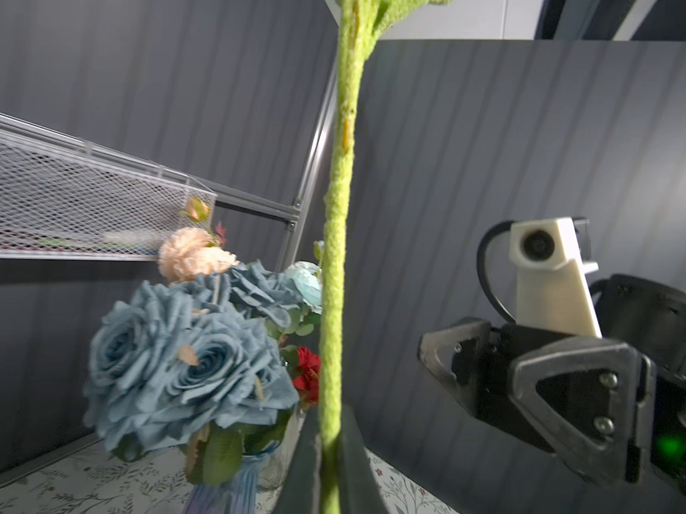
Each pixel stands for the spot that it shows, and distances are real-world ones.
Measure point (x=312, y=486) to point (x=264, y=392), straight line.
18.9 cm
What's the camera depth reading for point (x=386, y=234)?
75.2 cm
Which lies at the greater depth: point (x=264, y=392) or point (x=269, y=95)?
Point (x=269, y=95)
Would you say point (x=466, y=268) sits under 90 cm away from the camera?
Yes
Which is nearer to the camera, would you say: point (x=25, y=391) or point (x=312, y=486)?
Point (x=312, y=486)
